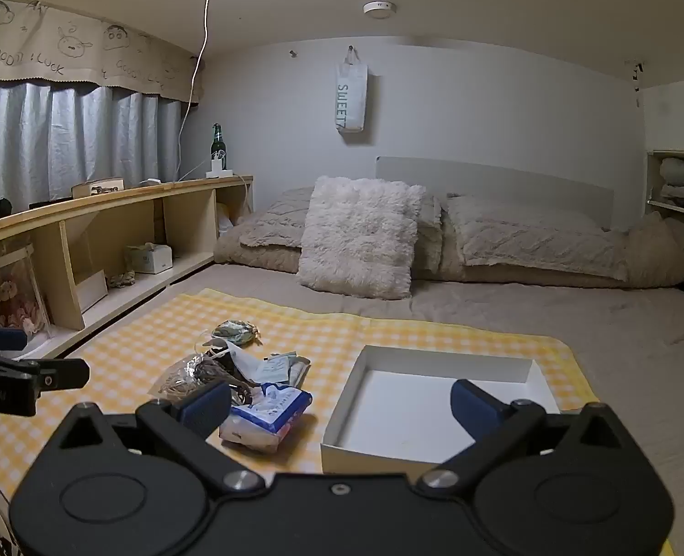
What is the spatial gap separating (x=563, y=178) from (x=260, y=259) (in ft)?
4.410

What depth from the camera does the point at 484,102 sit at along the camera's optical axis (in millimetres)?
1229

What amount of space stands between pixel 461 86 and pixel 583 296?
970 mm

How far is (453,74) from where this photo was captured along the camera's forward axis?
121.4 centimetres

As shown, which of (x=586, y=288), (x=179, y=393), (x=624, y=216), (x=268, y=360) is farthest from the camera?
(x=624, y=216)

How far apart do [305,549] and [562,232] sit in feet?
4.356

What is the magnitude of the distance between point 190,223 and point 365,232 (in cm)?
69.8

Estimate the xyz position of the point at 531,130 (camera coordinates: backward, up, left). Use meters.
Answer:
(-1.226, 0.661, -0.823)

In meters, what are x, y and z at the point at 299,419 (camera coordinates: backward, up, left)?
(-0.474, -0.210, 0.064)

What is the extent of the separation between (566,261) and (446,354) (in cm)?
76.5

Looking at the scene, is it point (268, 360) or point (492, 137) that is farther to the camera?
point (492, 137)

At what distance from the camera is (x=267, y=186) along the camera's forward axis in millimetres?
1494

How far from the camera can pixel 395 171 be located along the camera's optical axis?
1387mm

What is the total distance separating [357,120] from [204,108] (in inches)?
30.01

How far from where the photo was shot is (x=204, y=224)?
3.961 feet

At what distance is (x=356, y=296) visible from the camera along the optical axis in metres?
0.971

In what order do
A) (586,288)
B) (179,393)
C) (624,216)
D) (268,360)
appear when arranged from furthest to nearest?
(624,216)
(586,288)
(268,360)
(179,393)

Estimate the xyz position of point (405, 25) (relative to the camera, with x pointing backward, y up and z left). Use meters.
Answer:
(-1.085, 1.030, -0.255)

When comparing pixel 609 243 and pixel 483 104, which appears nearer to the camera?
pixel 609 243

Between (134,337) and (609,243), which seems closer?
(134,337)

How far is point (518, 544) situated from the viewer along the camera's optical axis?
0.105 ft

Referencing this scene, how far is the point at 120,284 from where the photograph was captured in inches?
33.65

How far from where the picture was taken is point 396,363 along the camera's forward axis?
59.4cm
